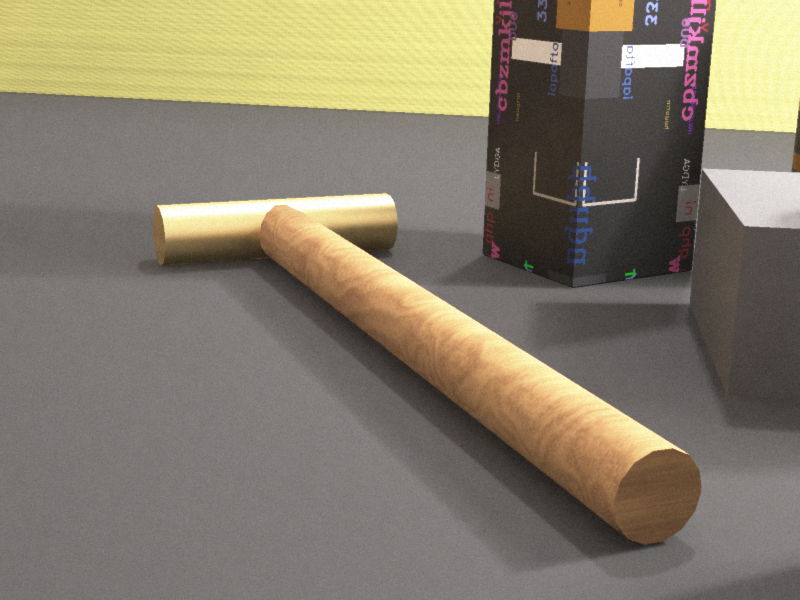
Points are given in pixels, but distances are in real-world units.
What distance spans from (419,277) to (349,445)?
0.645 ft

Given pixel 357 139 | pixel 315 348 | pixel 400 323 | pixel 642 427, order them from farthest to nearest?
pixel 357 139
pixel 315 348
pixel 400 323
pixel 642 427

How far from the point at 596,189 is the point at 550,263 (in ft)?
0.131

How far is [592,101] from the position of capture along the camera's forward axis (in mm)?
513

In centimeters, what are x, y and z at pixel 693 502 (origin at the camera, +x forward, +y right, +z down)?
(30.1, 7.2, 4.9)

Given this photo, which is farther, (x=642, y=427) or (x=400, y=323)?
(x=400, y=323)

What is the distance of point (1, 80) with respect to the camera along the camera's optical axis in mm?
1190

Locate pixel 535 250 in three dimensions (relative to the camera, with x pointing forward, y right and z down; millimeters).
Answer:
(552, 61, -22)

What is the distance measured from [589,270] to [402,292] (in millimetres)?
137

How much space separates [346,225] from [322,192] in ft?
0.541

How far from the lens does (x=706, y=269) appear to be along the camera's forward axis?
0.470 metres

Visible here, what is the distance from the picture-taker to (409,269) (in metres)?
0.558

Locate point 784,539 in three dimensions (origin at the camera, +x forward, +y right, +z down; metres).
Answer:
(0.306, 0.095, 0.059)

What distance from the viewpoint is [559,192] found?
532 millimetres

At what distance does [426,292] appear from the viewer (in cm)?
42.5

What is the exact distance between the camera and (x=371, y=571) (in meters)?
0.284

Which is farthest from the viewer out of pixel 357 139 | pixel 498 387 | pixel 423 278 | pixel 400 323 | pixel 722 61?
pixel 722 61

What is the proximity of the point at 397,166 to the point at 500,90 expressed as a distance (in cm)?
27.3

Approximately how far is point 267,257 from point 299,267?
6.8 cm

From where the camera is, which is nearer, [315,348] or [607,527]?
[607,527]

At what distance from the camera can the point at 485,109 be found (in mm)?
1100

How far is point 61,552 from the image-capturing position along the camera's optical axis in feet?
0.950

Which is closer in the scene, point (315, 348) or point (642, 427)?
point (642, 427)
